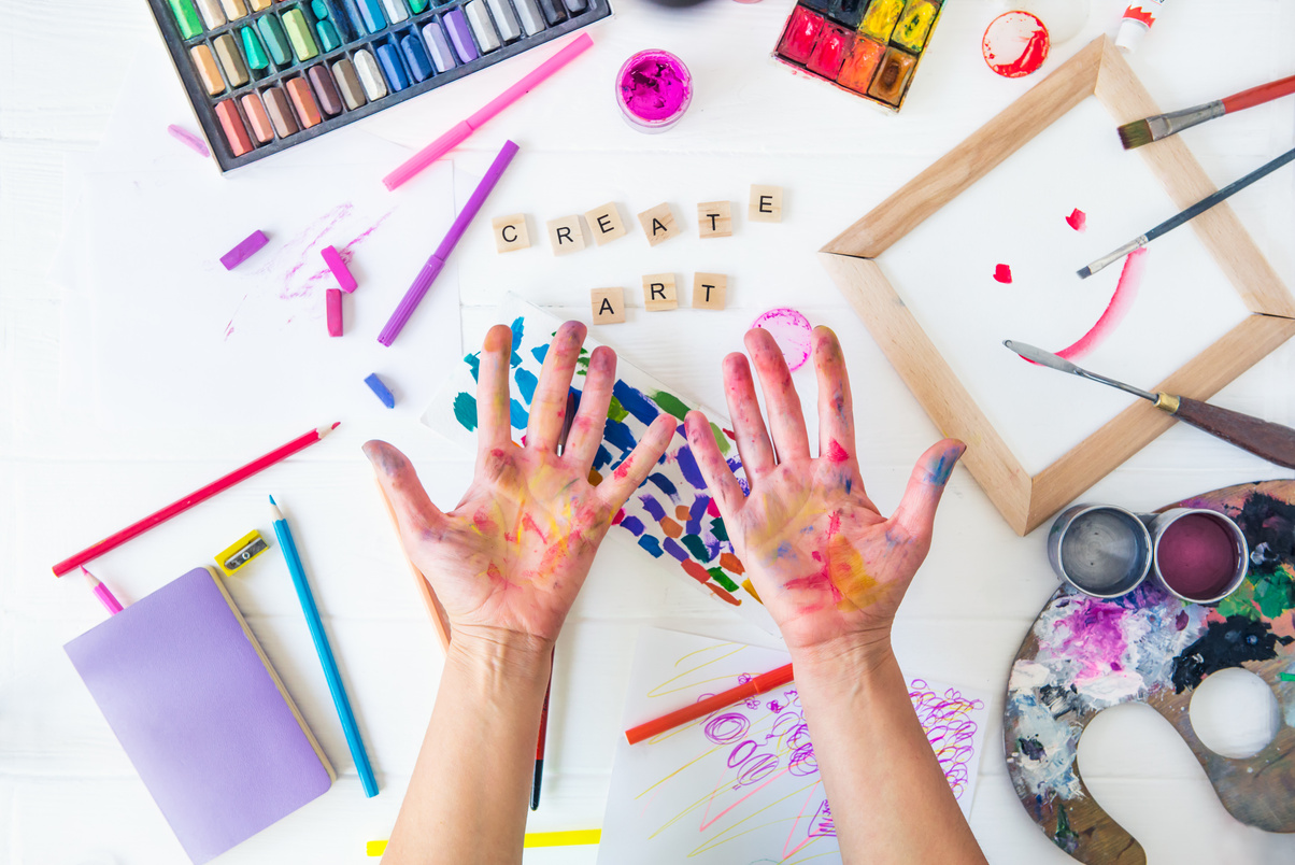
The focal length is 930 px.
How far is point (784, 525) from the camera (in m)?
0.45
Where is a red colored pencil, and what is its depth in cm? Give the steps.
Location: (190, 498)
Endpoints: (56, 571), (336, 424)
Apparent size = sqrt((336 - 56)^2 + (571 - 424)^2) = 316 px
Physical size: about 17.5 cm
Depth = focal length * physical size / apparent size = 930 * 17.5 / 316 = 51.5 cm
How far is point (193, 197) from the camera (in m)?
0.51
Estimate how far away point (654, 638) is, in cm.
51.1
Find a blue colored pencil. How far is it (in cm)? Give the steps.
Location: (324, 652)
Endpoints: (272, 496), (373, 794)
Apparent size = sqrt((373 - 272)^2 + (794 - 496)^2) = 315 px
Physical size: about 17.3 cm
Depth = focal length * physical size / apparent size = 930 * 17.3 / 315 = 51.1 cm
